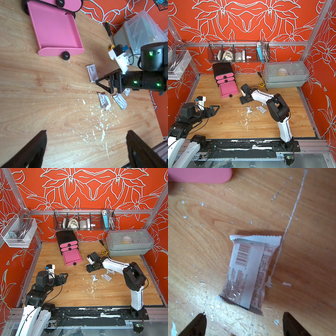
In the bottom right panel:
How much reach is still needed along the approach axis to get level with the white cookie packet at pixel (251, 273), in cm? roughly 3.6 centimetres
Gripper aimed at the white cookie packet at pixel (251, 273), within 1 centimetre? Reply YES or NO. NO
